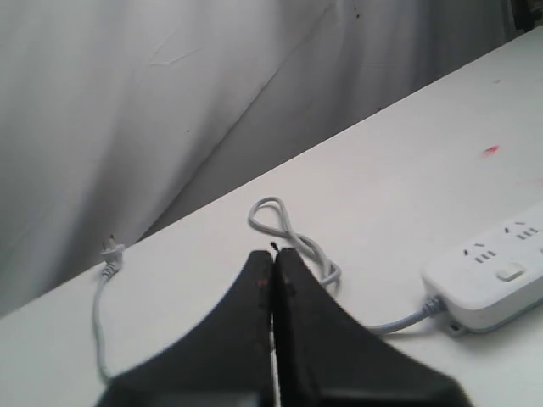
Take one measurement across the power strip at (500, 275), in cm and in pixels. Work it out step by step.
Actual size ≈ 7.1 cm
Edge pixels: (479, 236), (520, 313)
Size in pixels = √((520 − 479)² + (313 − 236)²) = 87 px
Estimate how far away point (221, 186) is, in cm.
104.6
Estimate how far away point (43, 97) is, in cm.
82.1
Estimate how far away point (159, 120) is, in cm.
93.6
